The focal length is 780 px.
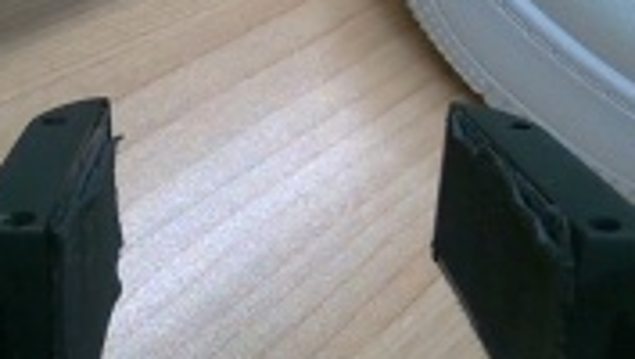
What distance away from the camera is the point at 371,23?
212mm

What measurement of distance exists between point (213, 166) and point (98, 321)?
3.21 inches

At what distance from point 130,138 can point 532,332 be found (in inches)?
4.27

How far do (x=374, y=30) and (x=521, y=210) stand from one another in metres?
0.13

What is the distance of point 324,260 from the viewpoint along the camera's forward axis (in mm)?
170

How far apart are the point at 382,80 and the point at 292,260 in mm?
59

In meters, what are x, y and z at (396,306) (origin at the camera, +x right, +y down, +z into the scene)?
(0.016, 0.027, 0.170)

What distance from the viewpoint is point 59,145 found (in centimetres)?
9.3

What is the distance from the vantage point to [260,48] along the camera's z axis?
195 millimetres

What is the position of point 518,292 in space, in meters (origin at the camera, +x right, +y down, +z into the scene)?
(0.022, 0.013, 0.090)

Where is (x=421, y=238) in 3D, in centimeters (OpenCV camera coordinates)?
(2.3, 1.3, 18.1)

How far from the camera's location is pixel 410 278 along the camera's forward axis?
6.88 inches

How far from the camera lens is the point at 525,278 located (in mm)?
88

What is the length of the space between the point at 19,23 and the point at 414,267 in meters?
0.11

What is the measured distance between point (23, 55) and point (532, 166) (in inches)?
4.93

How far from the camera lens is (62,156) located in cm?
9.0

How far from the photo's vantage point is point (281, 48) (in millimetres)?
197

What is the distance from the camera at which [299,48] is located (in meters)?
0.20
